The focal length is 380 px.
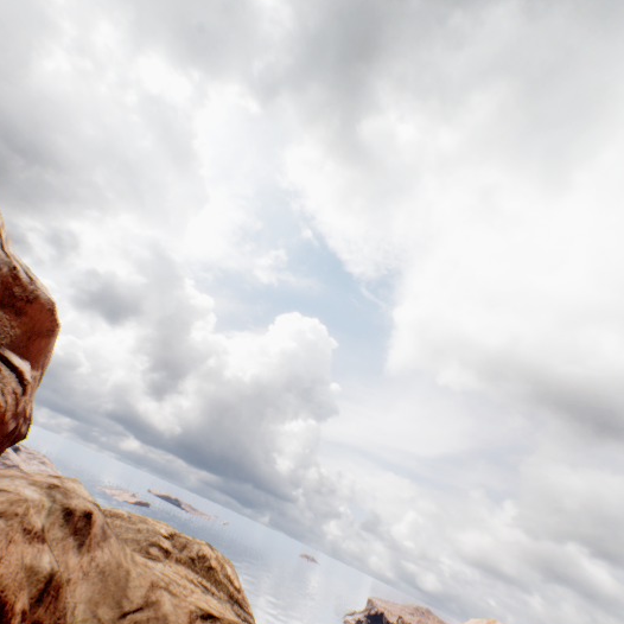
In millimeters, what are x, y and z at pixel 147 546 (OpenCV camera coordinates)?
(-4535, 6506, 10109)

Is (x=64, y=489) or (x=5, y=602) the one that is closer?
(x=5, y=602)

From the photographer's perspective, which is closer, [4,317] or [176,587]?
[4,317]

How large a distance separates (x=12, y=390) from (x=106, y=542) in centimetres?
445

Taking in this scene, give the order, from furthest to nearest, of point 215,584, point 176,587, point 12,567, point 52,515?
point 215,584 > point 176,587 > point 52,515 > point 12,567

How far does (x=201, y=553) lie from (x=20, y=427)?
675cm

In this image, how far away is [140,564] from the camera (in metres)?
8.22

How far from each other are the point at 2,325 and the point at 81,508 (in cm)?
427

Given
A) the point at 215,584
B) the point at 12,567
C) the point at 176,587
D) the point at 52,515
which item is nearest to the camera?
the point at 12,567

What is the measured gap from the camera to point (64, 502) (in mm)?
7793

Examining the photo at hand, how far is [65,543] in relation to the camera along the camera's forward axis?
6953 mm

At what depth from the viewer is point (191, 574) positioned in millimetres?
9792

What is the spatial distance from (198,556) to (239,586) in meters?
1.47

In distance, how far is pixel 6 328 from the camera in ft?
20.8

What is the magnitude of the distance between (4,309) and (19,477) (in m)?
3.72

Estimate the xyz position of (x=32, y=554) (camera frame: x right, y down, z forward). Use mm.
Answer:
(-4378, 3824, 5728)

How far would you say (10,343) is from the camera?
639 cm

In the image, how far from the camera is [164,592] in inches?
289

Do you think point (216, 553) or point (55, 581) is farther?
point (216, 553)

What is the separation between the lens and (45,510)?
7.11 m

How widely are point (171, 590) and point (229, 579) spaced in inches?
143

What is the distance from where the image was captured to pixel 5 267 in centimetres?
655

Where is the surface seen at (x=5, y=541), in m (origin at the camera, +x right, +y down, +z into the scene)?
(-4.30, 3.24, 5.13)
